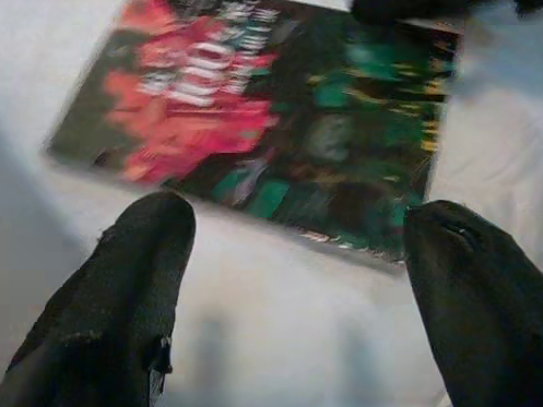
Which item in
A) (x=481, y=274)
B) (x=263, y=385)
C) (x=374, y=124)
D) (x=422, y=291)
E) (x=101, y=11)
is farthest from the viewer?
(x=101, y=11)

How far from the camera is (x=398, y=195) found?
0.21m

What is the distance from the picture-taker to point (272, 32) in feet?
0.84

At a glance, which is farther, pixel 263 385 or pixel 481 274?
pixel 263 385

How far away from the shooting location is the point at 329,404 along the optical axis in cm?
18.8

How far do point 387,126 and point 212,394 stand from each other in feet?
0.50

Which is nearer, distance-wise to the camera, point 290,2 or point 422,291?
point 422,291

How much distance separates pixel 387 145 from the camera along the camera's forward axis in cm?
22.5

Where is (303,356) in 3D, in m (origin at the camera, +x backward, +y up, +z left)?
(-0.193, -0.066, -0.013)

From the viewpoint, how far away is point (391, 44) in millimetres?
251

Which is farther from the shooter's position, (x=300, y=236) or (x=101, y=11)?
(x=101, y=11)

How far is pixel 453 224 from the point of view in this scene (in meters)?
0.09

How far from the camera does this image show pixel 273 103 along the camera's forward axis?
237 millimetres

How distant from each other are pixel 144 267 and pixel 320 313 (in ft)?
0.46

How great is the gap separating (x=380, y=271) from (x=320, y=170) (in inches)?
2.18

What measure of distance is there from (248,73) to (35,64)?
0.13 metres

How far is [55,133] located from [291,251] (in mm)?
142

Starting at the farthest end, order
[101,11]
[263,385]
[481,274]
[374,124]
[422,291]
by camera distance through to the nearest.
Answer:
1. [101,11]
2. [374,124]
3. [263,385]
4. [422,291]
5. [481,274]

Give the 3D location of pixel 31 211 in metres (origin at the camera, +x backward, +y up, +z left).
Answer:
(-0.217, -0.004, 0.121)

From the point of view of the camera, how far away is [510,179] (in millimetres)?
227

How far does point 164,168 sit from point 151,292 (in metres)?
0.16

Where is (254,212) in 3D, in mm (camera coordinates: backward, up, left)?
(-214, -4, 9)

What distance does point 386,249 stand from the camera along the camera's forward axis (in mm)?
205
